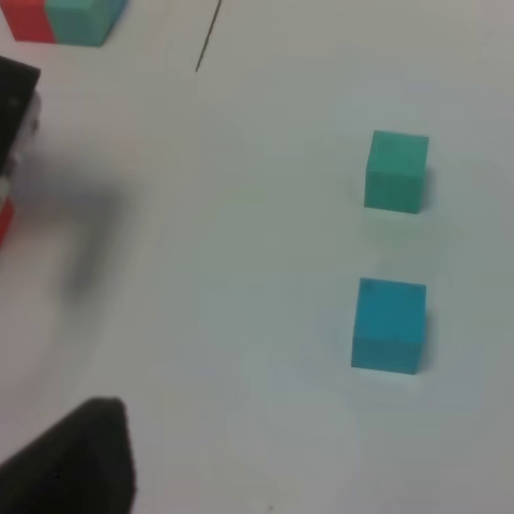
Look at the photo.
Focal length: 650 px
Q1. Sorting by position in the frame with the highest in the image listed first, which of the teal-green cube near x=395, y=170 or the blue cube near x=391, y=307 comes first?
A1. the teal-green cube

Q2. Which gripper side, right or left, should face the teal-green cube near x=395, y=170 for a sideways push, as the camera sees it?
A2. right

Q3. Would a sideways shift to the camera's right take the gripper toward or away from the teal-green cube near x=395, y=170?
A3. toward

